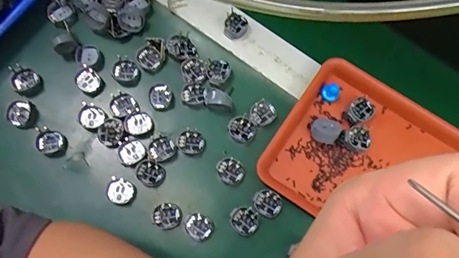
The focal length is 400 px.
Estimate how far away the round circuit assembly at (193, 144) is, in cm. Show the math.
Opposite edges: (176, 142), (205, 142)
Real size ≈ 3.0 cm
Size in pixels = 205 - 176 = 29 px
Depth = focal length * real size / size in pixels = 400 * 3.0 / 29 = 41.4 cm
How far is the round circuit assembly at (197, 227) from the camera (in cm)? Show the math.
Opposite edges: (186, 218), (210, 235)
Real size ≈ 2.9 cm
Size in pixels = sqrt((210 - 186)^2 + (235 - 218)^2) = 29 px
Depth = focal length * real size / size in pixels = 400 * 2.9 / 29 = 40.0 cm
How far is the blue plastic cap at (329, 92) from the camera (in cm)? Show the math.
Opposite edges: (330, 83), (330, 103)
Real size ≈ 2.1 cm
Size in pixels = 103 - 83 = 20 px
Depth = focal length * real size / size in pixels = 400 * 2.1 / 20 = 42.0 cm
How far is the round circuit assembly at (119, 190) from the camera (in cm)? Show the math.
Opposite edges: (105, 191), (136, 191)
Real size ≈ 3.1 cm
Size in pixels = 136 - 105 = 31 px
Depth = focal length * real size / size in pixels = 400 * 3.1 / 31 = 40.0 cm
